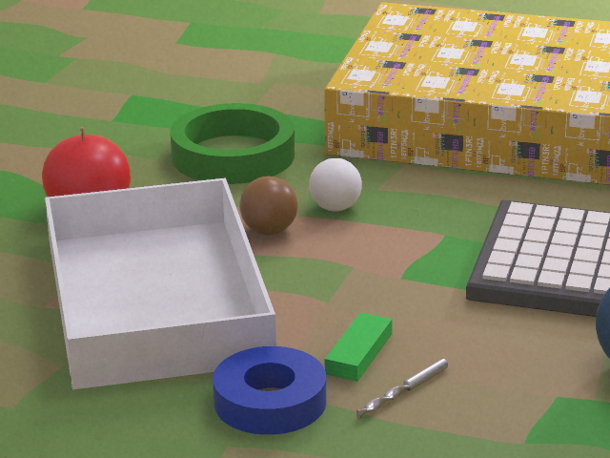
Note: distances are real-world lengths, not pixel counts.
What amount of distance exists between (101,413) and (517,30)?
0.568 m

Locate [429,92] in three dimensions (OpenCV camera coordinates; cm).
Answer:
(9.7, -10.7, 136.4)

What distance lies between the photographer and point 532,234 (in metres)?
1.244

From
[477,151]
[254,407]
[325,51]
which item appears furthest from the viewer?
[325,51]

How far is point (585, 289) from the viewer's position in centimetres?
117.8

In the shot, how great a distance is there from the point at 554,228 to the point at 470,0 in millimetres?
489

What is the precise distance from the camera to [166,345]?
3.637 ft

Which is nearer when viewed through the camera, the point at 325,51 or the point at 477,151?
the point at 477,151

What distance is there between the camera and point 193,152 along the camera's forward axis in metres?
1.355

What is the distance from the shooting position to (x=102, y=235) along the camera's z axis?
128.2 cm

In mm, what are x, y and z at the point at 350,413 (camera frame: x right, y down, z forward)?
(28, 115, 1081)

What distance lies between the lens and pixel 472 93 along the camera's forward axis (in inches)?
53.57

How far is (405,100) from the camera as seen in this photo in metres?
1.359

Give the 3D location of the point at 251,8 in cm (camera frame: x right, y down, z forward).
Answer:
(-5.2, -21.3, 168.5)

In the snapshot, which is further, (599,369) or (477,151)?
(477,151)

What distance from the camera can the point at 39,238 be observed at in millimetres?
1287

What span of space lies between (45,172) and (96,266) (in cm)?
9.5

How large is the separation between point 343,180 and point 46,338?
0.262 m

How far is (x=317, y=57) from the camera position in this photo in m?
1.575

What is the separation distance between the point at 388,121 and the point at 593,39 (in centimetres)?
20.6

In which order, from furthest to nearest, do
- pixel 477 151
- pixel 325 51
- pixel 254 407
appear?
pixel 325 51 → pixel 477 151 → pixel 254 407

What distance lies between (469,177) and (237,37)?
0.350 m

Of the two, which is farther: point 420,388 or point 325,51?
point 325,51
